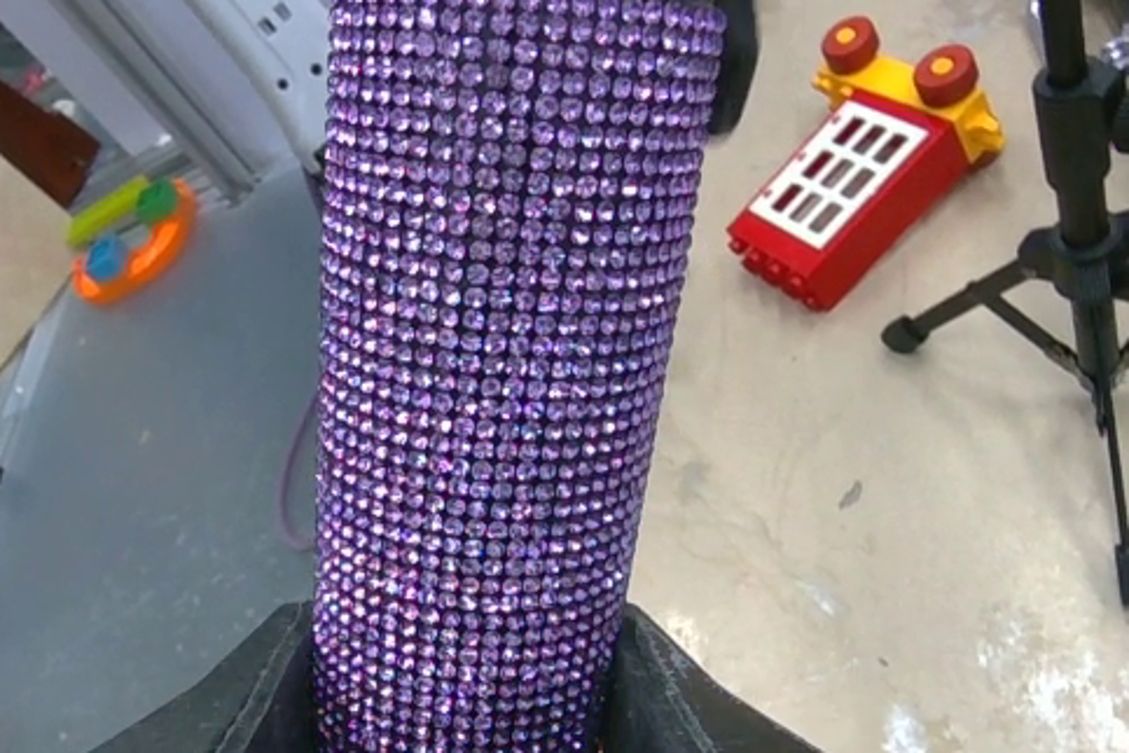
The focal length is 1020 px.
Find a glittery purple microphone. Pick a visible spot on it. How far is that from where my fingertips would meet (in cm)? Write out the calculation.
Where the fingertips would meet: pixel (461, 680), depth ≈ 14.8 cm
Glittery purple microphone: pixel (520, 87), depth ≈ 9.0 cm
Ahead = object depth - fingertip depth = 9.0 - 14.8 = -5.8 cm
Right of the fingertips ≈ 0.6 cm
Down from the fingertips ≈ -6.3 cm
Total distance = sqrt(ahead^2 + right^2 + down^2) = sqrt((-5.8)^2 + 0.6^2 + (-6.3)^2) = 8.6 cm
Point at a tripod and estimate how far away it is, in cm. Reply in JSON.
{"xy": [1099, 113], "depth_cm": 29.1}
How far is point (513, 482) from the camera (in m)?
0.11
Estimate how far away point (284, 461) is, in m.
0.66
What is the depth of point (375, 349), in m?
0.10
